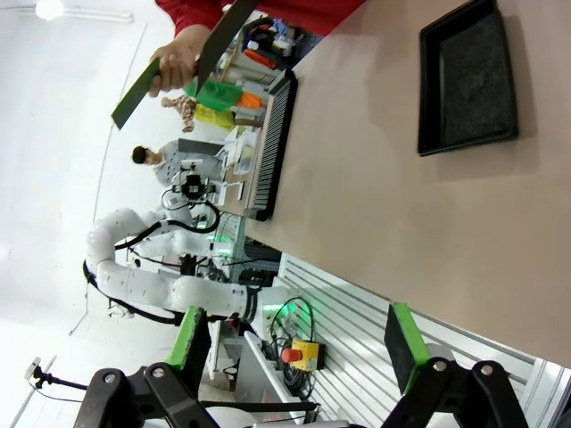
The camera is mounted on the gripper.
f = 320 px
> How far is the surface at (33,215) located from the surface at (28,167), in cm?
83.7 cm
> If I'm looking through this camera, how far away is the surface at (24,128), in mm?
3979 mm
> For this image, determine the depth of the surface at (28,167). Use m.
4.138 m
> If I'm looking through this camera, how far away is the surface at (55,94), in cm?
410.0 cm
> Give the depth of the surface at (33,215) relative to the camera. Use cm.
431.4 cm
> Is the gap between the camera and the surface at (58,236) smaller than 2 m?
no
